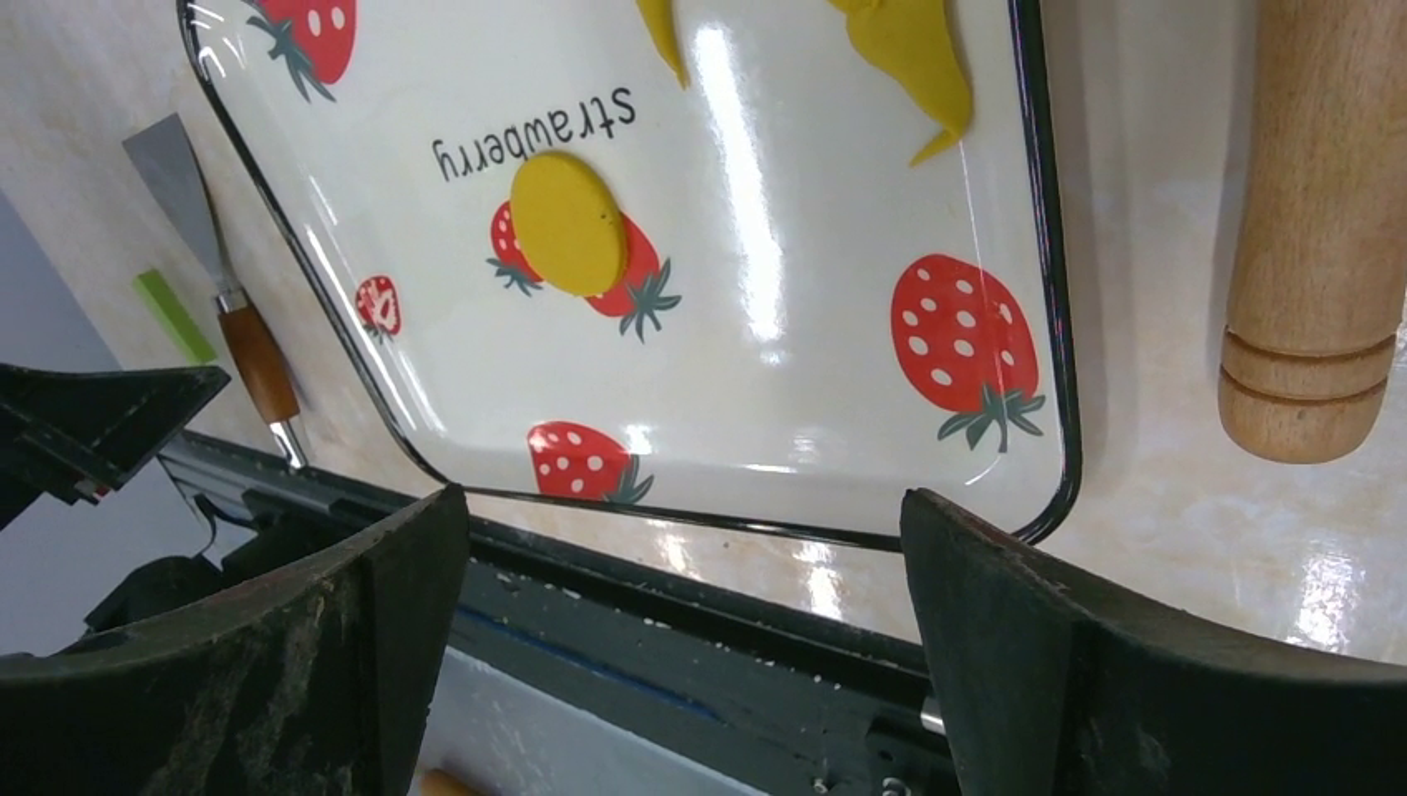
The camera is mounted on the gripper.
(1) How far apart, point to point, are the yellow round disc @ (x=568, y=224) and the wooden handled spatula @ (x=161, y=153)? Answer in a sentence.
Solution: The estimated distance from the wooden handled spatula @ (x=161, y=153) to the yellow round disc @ (x=568, y=224) is 0.326 m.
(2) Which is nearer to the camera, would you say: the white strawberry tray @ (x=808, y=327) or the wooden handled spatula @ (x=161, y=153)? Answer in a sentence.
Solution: When the white strawberry tray @ (x=808, y=327) and the wooden handled spatula @ (x=161, y=153) are compared by distance to the camera, the closer is the white strawberry tray.
